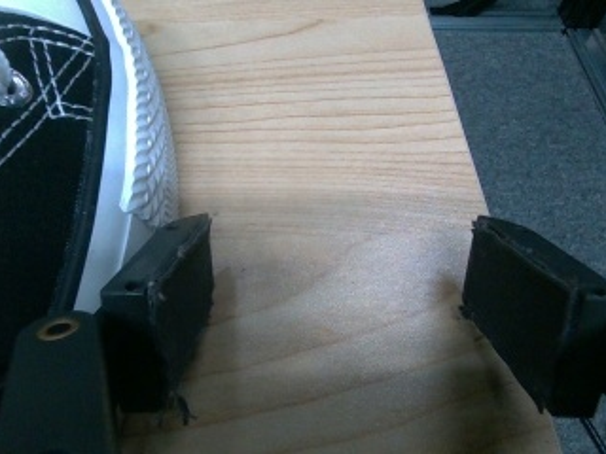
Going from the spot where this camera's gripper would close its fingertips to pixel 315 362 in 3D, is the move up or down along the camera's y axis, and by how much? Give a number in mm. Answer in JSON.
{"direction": "down", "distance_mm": 26}

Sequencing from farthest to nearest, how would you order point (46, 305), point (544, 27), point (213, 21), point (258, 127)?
1. point (544, 27)
2. point (213, 21)
3. point (258, 127)
4. point (46, 305)

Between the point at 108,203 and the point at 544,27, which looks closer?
the point at 108,203

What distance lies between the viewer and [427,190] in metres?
0.124

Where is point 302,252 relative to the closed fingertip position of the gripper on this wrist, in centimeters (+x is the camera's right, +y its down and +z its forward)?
(-0.8, 0.1, 0.1)

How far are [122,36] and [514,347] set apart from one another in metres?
0.112

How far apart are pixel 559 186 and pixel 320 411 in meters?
0.913

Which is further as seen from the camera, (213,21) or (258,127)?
(213,21)

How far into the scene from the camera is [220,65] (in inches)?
5.90

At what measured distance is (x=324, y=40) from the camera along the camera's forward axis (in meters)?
0.157

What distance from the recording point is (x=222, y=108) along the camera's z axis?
0.139 meters

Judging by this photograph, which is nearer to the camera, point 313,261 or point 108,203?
point 108,203

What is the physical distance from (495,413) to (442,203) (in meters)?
0.057

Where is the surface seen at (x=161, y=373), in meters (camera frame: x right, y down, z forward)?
(-0.022, 0.023, 0.065)

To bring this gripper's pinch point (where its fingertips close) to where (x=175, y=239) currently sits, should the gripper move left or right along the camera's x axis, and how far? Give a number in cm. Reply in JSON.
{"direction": "left", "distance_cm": 3.2}

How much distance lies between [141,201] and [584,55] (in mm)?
1258

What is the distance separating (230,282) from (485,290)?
0.203ft

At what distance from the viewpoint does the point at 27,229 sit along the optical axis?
0.249 ft

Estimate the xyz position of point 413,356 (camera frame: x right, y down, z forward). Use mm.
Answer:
(27, 32, 101)

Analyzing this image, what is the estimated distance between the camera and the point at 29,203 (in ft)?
0.255

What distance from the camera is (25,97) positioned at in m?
0.086

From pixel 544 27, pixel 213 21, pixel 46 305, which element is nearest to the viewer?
pixel 46 305

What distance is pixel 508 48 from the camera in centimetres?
103.6

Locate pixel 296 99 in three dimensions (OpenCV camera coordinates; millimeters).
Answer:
(-2, -44, 142)

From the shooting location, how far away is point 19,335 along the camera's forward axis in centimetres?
6.2

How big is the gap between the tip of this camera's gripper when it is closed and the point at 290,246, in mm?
11
